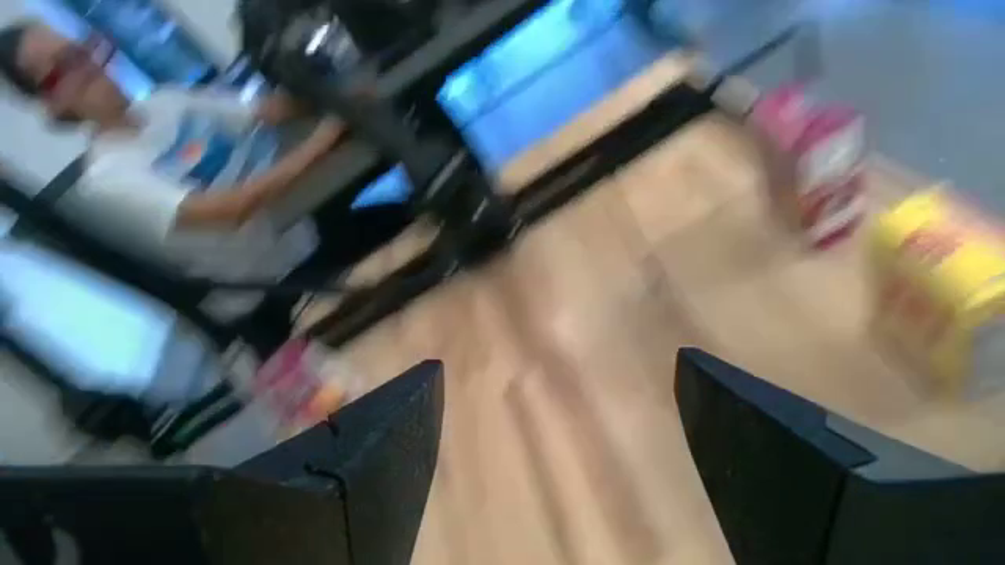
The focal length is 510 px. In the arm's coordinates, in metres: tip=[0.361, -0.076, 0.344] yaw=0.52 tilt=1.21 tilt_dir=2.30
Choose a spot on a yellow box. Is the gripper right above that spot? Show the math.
Yellow box: at (936, 242)
Spot straight below the gripper: below the picture
Error right in the picture ≈ 0.150 m
Error up in the picture ≈ 0.143 m
Picture right, in the arm's axes = (cos(yaw), sin(yaw)) = (cos(0.52), sin(0.52)) = (0.868, 0.497)
Picture up, in the arm's axes = (-sin(yaw), cos(yaw)) = (-0.497, 0.868)
Move = error right * picture right + error up * picture up = 0.150 * (0.868, 0.497) + 0.143 * (-0.497, 0.868) = (0.059, 0.199) m
New position = tip + move = (0.361, -0.076) + (0.059, 0.199) = (0.420, 0.123) m
Distance to move = sqrt(0.059^2 + 0.199^2) = 0.208 m
Lined up (within 0.02 m)? 0.208 >= 0.02, so no
